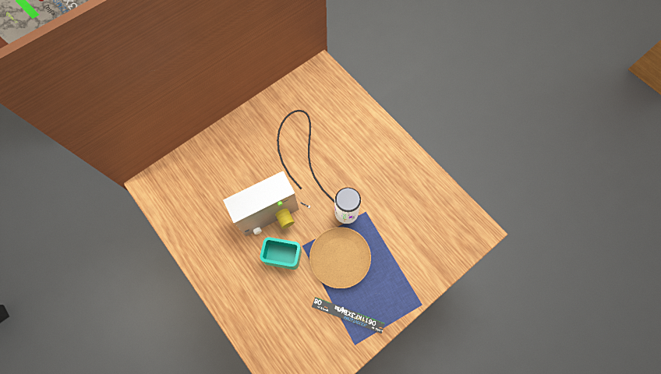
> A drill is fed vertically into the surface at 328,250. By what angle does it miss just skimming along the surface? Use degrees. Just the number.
90
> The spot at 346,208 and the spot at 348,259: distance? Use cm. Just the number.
16.0
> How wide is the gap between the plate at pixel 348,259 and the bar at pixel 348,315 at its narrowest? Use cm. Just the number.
3.9
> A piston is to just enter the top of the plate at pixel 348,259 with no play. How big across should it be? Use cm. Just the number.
15.8
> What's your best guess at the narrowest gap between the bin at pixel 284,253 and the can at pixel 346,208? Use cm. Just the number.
12.7
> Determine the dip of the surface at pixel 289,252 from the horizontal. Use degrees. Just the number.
0
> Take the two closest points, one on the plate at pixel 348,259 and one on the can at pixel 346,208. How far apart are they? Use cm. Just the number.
1.5
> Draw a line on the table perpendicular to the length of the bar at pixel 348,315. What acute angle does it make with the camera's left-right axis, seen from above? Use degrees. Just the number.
69
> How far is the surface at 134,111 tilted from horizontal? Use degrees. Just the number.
90
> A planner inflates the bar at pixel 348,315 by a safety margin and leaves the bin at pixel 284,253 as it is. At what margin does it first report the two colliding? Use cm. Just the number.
8.9
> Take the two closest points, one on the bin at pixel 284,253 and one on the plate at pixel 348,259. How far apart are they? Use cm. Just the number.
2.5
